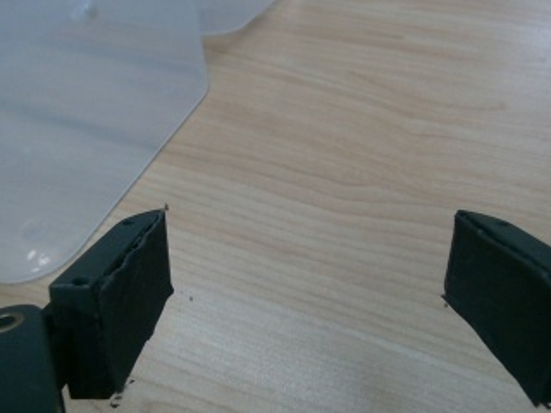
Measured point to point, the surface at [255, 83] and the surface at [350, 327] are 172 millimeters apart.
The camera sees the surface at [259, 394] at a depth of 136 millimeters.
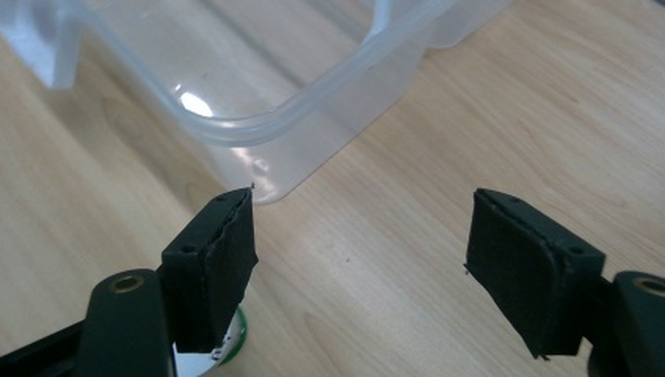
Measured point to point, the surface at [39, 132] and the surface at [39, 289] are 111 millimeters apart.
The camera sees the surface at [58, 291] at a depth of 200 millimeters.
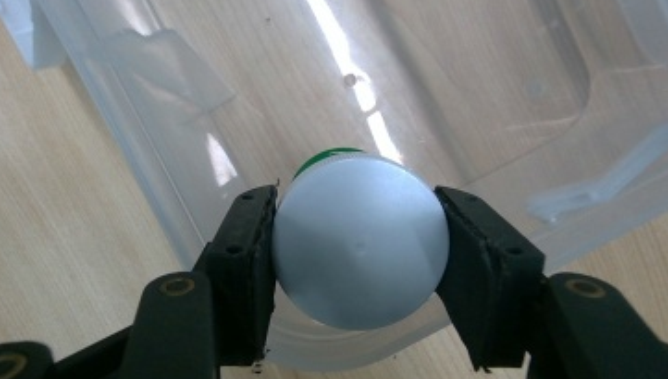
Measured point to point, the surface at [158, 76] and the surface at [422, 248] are 164 millimeters apart.
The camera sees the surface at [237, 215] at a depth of 87 millimeters.
